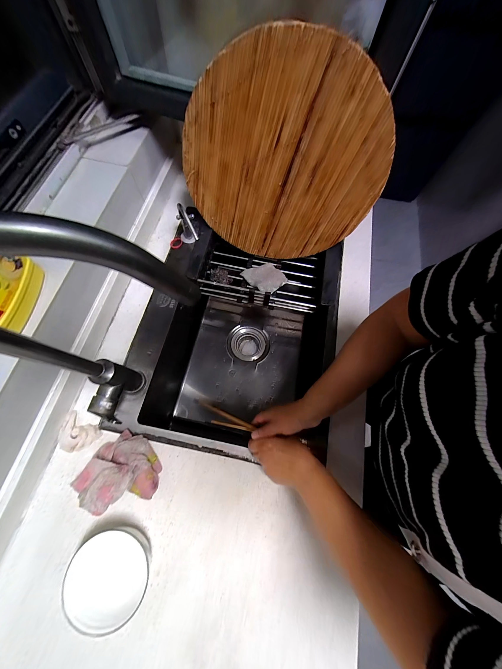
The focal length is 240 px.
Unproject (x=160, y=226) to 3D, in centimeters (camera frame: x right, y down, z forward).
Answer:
(-24.2, -29.0, 63.3)

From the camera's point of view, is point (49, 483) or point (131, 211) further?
point (131, 211)

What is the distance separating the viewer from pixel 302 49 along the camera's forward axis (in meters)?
0.33

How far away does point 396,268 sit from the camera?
142.9 centimetres

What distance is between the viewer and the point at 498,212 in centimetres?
106.9

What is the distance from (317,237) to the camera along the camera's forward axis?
606mm

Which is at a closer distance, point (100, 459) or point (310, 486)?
point (310, 486)

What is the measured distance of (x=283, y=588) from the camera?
37.7 cm

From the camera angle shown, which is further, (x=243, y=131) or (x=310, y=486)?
(x=243, y=131)

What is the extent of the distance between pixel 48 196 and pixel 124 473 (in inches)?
21.63

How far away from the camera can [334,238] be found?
0.60 m

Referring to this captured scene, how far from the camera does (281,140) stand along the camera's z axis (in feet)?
1.45

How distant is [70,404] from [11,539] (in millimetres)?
232

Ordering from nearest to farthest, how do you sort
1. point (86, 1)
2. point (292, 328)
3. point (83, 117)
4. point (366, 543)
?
point (366, 543) < point (86, 1) < point (83, 117) < point (292, 328)

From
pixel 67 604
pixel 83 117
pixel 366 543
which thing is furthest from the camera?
pixel 83 117

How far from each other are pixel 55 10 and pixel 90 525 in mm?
959

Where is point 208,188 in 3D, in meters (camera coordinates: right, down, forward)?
(-0.099, -0.342, 0.550)

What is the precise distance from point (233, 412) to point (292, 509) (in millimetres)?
295

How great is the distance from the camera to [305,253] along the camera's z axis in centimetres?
65.6

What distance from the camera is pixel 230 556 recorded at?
0.39 meters

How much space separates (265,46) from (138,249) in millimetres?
387

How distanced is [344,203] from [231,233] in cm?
28.7

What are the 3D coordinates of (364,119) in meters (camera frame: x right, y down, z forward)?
(0.190, -0.360, 0.394)
